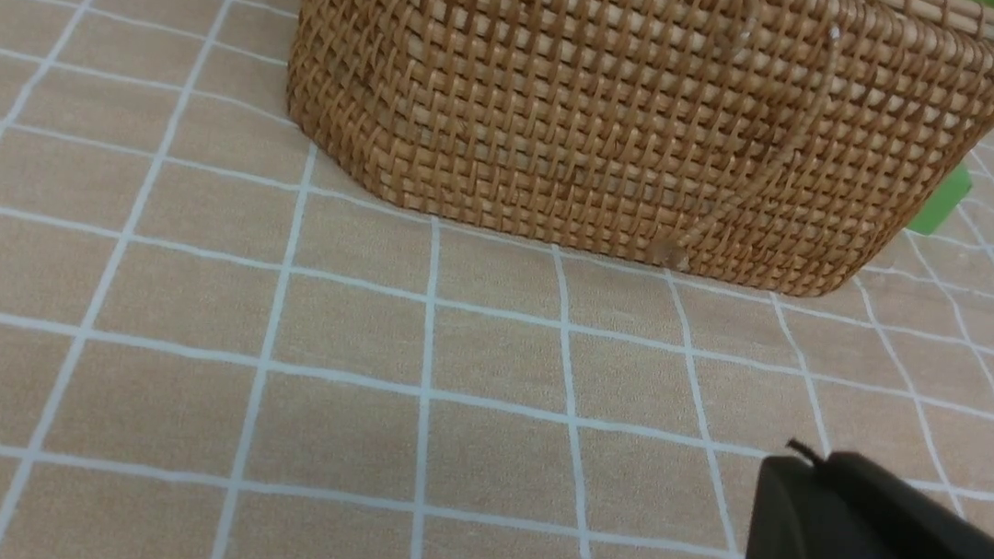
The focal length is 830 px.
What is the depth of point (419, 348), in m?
0.259
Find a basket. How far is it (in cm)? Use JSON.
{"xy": [631, 121], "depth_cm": 26.9}
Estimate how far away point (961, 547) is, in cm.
9.1
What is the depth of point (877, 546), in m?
0.092
